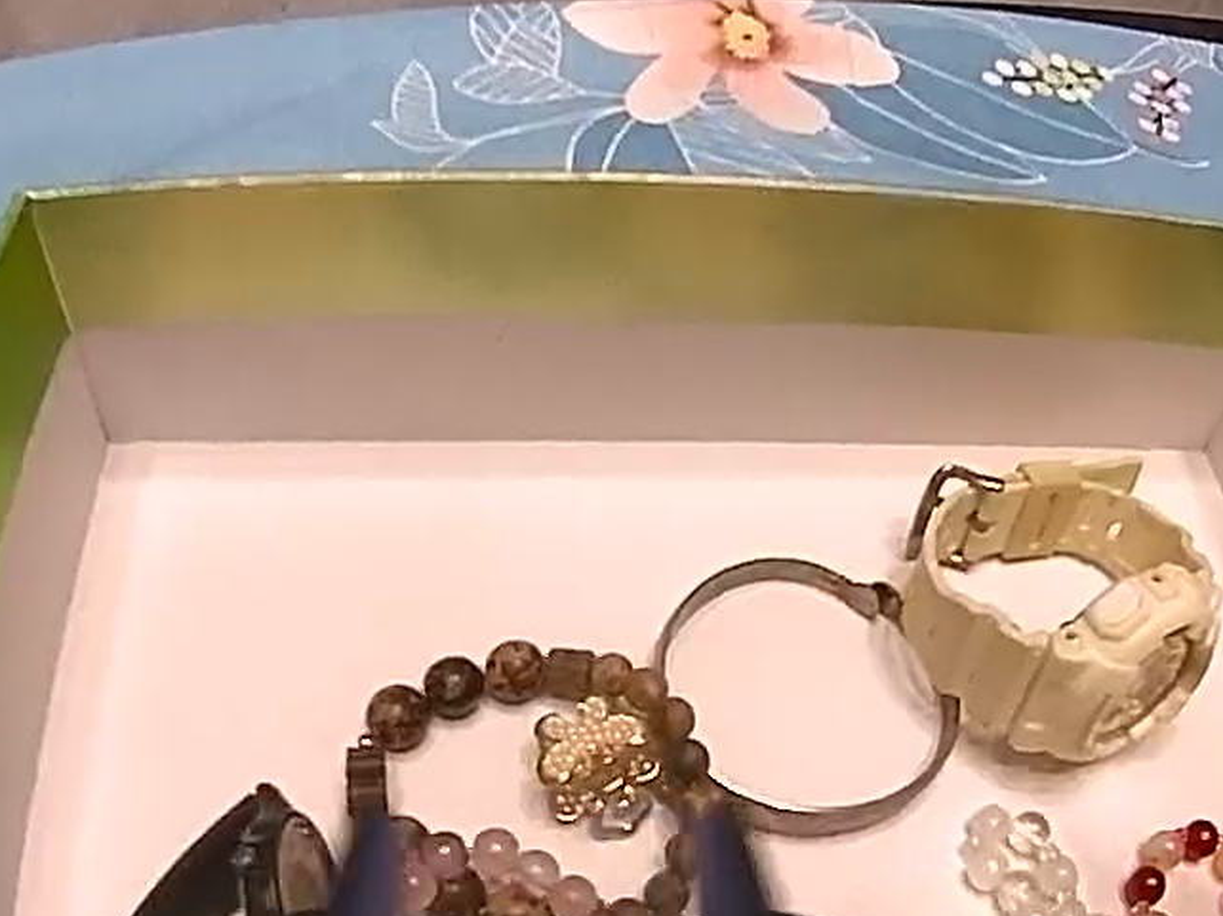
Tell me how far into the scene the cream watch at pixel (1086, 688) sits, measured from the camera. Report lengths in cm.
19 centimeters
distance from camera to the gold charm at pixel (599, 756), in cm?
20 centimeters
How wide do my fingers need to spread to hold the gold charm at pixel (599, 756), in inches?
1 inch
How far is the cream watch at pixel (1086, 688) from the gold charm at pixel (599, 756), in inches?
3 inches
